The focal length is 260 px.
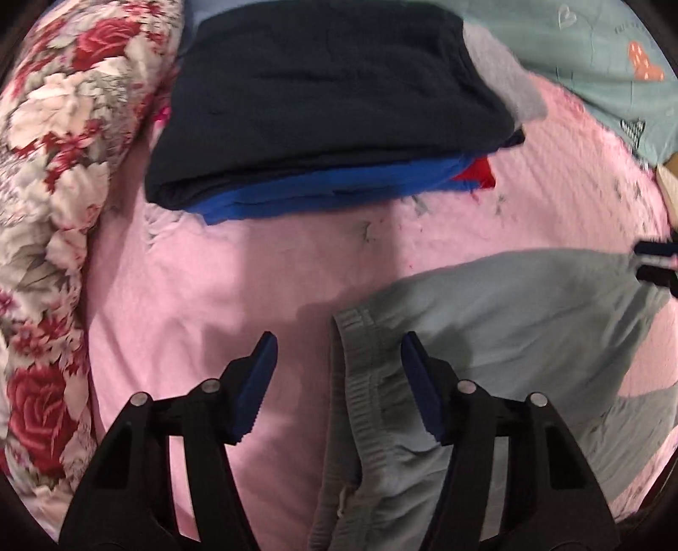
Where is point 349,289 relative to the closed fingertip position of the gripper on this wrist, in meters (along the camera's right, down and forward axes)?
(0.006, -0.025, 0.009)

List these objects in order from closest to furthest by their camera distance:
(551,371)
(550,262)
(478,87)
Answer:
(478,87) < (551,371) < (550,262)

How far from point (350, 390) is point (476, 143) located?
0.13 m

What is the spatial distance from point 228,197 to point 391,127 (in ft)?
0.27

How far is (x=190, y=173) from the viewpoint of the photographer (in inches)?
3.55

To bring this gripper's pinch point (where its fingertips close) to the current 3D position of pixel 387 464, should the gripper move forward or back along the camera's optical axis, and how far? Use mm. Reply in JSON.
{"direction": "back", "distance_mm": 25}

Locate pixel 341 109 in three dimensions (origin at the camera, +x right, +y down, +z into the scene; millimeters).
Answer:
(1, -64, 89)

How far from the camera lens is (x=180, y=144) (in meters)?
0.09

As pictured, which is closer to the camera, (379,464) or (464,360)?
(379,464)

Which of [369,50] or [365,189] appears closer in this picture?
[369,50]

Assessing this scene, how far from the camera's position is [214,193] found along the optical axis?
11.2 cm

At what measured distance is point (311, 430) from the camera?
114mm

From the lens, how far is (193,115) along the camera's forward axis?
8.7 cm

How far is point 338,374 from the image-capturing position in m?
0.12

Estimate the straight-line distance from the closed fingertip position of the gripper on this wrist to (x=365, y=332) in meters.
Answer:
0.01

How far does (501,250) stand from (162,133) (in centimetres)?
21.0

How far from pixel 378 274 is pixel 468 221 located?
0.08 meters

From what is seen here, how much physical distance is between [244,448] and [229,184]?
0.437 ft

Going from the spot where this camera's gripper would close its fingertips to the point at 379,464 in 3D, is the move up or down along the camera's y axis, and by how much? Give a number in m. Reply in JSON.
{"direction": "down", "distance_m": 0.065}

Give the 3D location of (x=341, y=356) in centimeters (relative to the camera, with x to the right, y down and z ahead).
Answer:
(0.1, 4.3, 12.5)

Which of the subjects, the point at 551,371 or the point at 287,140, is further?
the point at 551,371

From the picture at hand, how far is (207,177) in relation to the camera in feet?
0.33

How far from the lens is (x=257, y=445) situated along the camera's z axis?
0.356ft

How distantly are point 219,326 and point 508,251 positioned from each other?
190 millimetres

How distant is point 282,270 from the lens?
0.14 metres

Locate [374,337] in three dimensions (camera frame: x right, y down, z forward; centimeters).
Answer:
(1.8, 3.3, 12.6)

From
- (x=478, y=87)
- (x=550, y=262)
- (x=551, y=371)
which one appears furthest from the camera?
(x=550, y=262)
